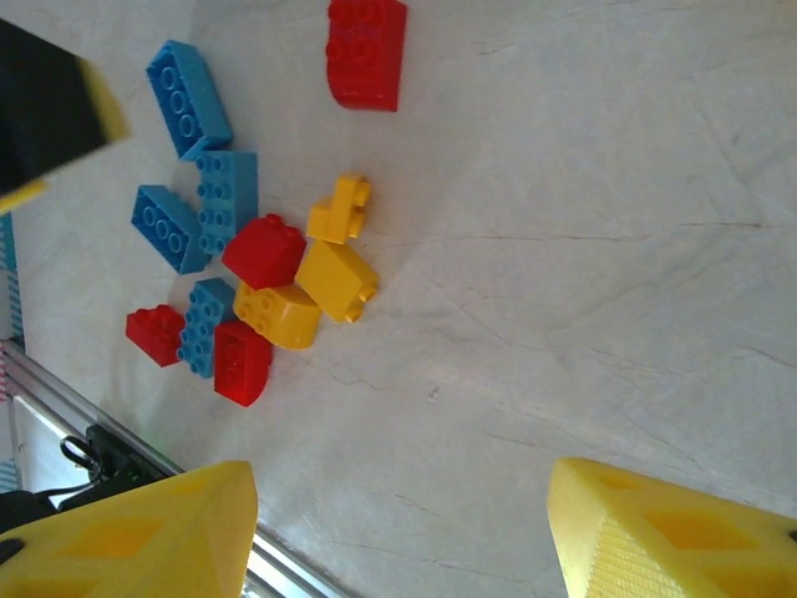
Which way does the yellow brick seen at (336,218) slide in the picture if it's pulled toward the blue brick seen at (178,74), right or left?
left
Which of the two gets the larger horizontal pixel coordinate, the blue brick seen at (178,74) or the red curved lego seen at (366,28)?
the red curved lego
